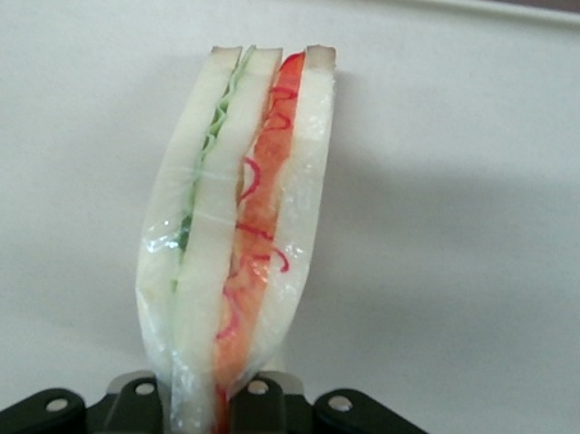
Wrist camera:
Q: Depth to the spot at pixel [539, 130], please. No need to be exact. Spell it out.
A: twenty-two centimetres
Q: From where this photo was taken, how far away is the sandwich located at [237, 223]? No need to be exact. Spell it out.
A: thirteen centimetres
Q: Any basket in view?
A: nope
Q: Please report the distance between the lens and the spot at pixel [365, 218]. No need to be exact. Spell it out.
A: twenty-three centimetres
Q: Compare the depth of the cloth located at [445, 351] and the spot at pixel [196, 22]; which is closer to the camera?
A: not found
